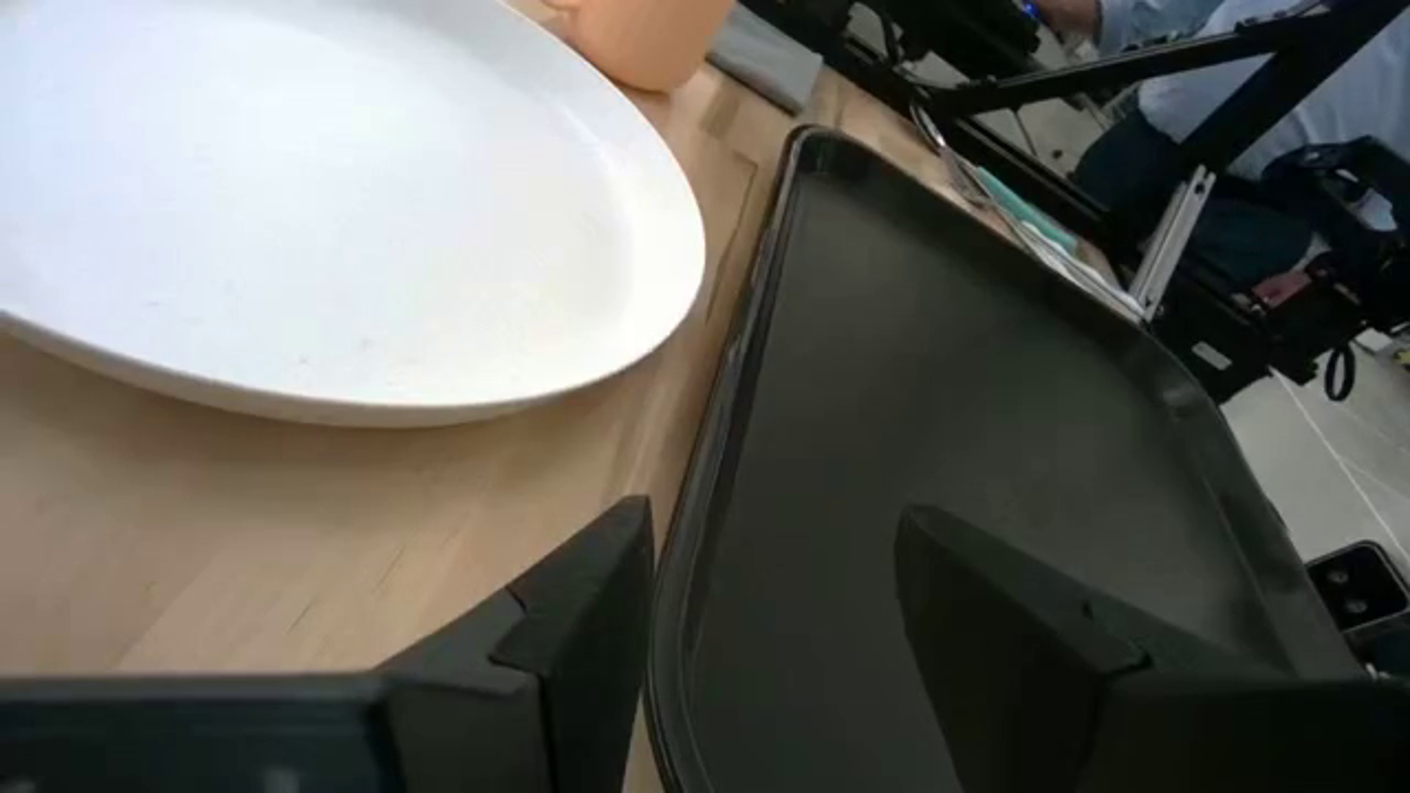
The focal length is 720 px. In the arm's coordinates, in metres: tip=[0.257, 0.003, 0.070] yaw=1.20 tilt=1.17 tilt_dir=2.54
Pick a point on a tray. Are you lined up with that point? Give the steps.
Tray: at (864, 331)
Where the gripper would land if lowered straight down: (597, 696)
Error right in the image ≈ 0.098 m
Error up in the image ≈ 0.170 m
Image right, in the arm's axes = (cos(yaw), sin(yaw)) = (cos(1.20), sin(1.20)) = (0.362, 0.932)
Image up, in the arm's axes = (-sin(yaw), cos(yaw)) = (-0.932, 0.362)
Move = error right × image right + error up × image up = 0.098 × (0.362, 0.932) + 0.170 × (-0.932, 0.362) = (-0.123, 0.153) m
Target = tip + move = (0.257, 0.003) + (-0.123, 0.153) = (0.134, 0.156) m
Length of the move = √((-0.123)² + 0.153²) = 0.196 m
Lined up (within 0.02 m)? 0.196 ≥ 0.02, so no
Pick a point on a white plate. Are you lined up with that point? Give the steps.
White plate: at (349, 212)
Where the gripper would land if lowered straight down: (597, 696)
Error right in the image ≈ -0.092 m
Error up in the image ≈ 0.116 m
Image right, in the arm's axes = (cos(yaw), sin(yaw)) = (cos(1.20), sin(1.20)) = (0.362, 0.932)
Image up, in the arm's axes = (-sin(yaw), cos(yaw)) = (-0.932, 0.362)
Move = error right × image right + error up × image up = -0.092 × (0.362, 0.932) + 0.116 × (-0.932, 0.362) = (-0.141, -0.044) m
Target = tip + move = (0.257, 0.003) + (-0.141, -0.044) = (0.116, -0.041) m
Length of the move = √((-0.141)² + (-0.044)²) = 0.148 m
Lined up (within 0.02 m)? 0.148 ≥ 0.02, so no
